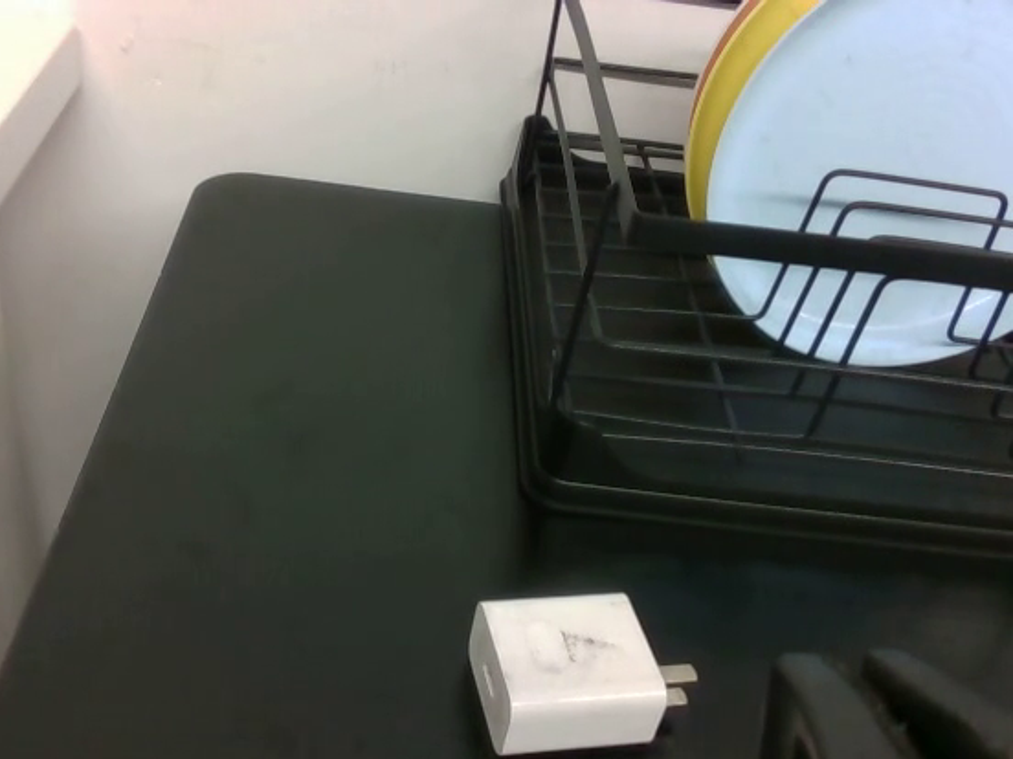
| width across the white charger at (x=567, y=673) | 6.1 cm. |
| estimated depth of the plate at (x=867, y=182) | 50.5 cm. |
